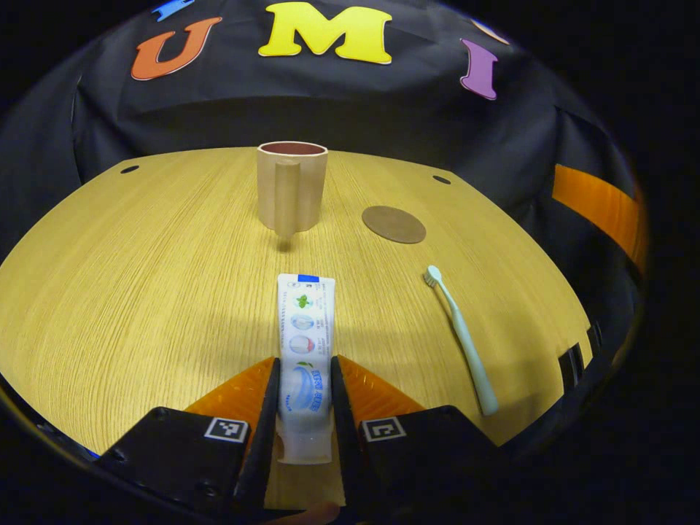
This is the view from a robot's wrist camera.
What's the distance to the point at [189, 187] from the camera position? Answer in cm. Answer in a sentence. From the lens, the point at [189, 187] is about 29.7 cm away.
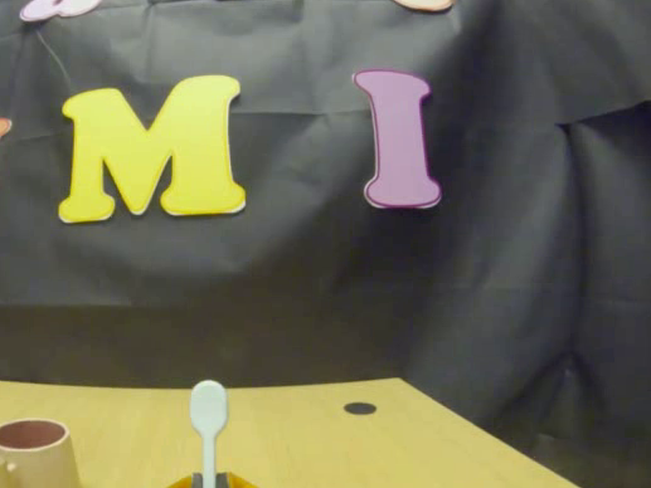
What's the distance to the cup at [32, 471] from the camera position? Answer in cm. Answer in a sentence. From the lens, the cup at [32, 471] is about 21.1 cm away.
